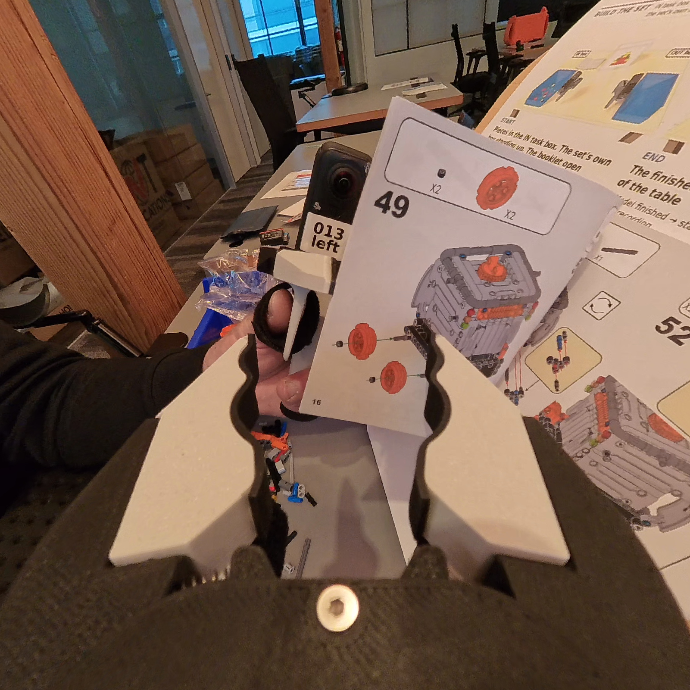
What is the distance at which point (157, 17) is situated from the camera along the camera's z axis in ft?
11.824

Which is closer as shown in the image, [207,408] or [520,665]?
[520,665]

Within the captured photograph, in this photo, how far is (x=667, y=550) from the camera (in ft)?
0.387

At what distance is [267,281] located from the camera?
46.8 centimetres

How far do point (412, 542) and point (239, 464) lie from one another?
294mm

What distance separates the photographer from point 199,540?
59 millimetres

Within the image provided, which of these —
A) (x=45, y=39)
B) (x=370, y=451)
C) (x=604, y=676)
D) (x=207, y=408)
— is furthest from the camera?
(x=45, y=39)

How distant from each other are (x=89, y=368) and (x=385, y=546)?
1.287ft

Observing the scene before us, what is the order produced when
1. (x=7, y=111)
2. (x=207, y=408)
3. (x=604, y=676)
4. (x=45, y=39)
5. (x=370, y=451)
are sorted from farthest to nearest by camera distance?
(x=45, y=39)
(x=7, y=111)
(x=370, y=451)
(x=207, y=408)
(x=604, y=676)

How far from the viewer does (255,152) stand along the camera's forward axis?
198.50 inches

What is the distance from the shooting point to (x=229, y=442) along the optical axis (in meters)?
0.080

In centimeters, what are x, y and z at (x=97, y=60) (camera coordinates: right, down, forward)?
(-205.2, -232.7, 302.1)

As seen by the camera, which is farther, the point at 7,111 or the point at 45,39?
the point at 45,39

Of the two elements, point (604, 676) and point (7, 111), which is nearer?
point (604, 676)

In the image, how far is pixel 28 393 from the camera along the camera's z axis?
381 millimetres

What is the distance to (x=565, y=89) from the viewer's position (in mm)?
243

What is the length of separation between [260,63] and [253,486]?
254.6 cm

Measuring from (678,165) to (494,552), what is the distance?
0.667ft

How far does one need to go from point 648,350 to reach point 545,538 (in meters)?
0.127

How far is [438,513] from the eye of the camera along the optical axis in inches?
2.66

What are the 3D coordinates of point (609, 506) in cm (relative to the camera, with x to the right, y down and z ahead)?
(5.2, 3.2, 6.6)

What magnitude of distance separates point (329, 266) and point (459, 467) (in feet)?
0.346

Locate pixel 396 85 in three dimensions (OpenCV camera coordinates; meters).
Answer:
(0.309, -1.575, 2.254)
